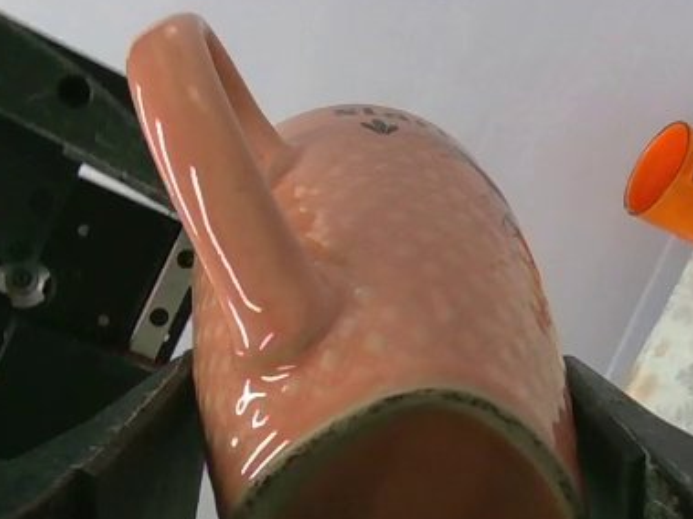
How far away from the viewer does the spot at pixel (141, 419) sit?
10.9 cm
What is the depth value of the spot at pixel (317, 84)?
73.8 cm
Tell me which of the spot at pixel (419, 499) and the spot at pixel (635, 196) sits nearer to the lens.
the spot at pixel (419, 499)
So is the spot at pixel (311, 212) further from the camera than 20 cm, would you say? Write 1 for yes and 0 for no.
0
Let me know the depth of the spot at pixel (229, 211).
10.4 cm
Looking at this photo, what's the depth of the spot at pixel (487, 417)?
9.5 cm
